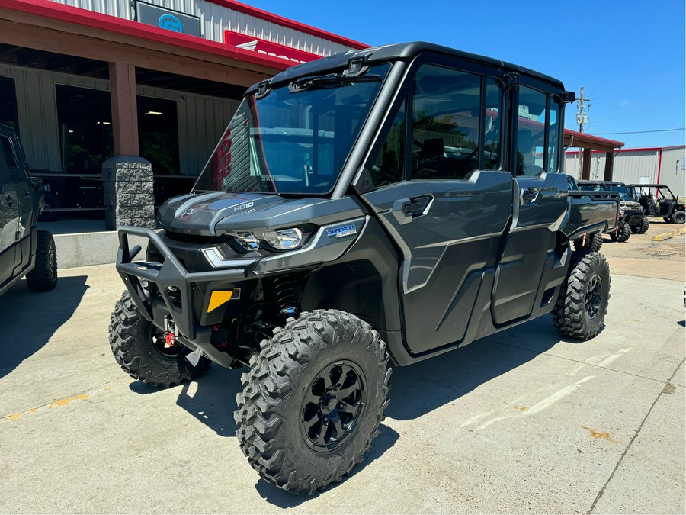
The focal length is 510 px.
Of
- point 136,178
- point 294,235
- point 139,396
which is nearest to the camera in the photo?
point 294,235

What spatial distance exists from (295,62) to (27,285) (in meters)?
7.99

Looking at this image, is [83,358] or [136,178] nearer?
[83,358]

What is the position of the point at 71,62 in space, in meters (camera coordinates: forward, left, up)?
(11.34, 6.08, 4.35)

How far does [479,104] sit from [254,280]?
190 cm

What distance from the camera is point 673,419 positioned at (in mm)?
3428

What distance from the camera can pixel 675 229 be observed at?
19.9 metres

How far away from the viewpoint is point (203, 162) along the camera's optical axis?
51.6 ft

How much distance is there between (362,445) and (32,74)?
1286cm

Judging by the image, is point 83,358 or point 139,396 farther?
point 83,358

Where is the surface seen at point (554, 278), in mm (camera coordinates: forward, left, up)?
(4473, -1866, -182)

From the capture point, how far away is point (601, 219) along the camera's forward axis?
5.16 m

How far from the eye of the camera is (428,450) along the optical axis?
2.99 meters

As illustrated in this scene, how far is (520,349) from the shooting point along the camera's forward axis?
16.2 ft

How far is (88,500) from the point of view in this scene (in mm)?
2521

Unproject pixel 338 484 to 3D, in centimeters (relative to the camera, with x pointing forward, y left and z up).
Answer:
(267, 2, -120)

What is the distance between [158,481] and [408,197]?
2048 millimetres

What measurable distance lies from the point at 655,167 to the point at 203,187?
52.3 m

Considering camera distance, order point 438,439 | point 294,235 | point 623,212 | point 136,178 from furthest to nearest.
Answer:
point 623,212
point 136,178
point 438,439
point 294,235

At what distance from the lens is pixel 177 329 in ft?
9.45

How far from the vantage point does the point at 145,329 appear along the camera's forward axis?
359cm

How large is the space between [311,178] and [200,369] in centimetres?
201

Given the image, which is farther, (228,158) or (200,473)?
(228,158)
